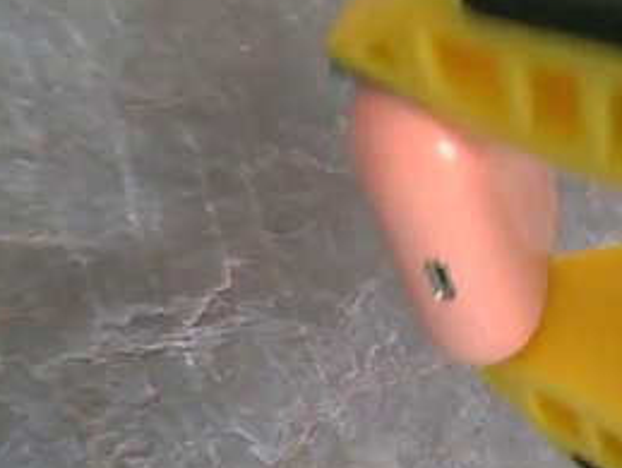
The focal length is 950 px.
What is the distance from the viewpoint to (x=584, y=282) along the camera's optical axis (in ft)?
0.580

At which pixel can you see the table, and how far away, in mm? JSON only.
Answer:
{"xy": [145, 394], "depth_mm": 167}

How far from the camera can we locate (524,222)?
15.2 centimetres

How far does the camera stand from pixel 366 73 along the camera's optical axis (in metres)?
0.131

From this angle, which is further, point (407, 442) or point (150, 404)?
point (407, 442)

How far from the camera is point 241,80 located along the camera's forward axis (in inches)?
8.50

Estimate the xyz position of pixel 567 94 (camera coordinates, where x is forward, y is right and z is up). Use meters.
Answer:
(0.109, 0.028, 0.015)

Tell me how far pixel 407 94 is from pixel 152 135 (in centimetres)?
7.4

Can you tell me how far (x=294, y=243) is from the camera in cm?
21.4

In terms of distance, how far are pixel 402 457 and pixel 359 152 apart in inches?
4.19

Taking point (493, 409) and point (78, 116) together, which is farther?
point (493, 409)

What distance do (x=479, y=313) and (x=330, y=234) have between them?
7.9cm

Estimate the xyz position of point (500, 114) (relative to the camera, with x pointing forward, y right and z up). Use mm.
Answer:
(117, 22, 14)

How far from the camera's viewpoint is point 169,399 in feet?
0.563

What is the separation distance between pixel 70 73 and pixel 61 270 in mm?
39

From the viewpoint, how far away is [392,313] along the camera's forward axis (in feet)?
0.777

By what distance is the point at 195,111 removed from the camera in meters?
0.201

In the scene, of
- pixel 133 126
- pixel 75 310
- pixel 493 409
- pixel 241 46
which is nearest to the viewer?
pixel 75 310
